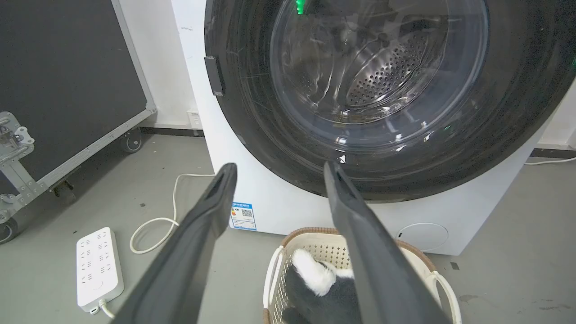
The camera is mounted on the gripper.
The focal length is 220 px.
- the power strip aperture needed (inches): 4
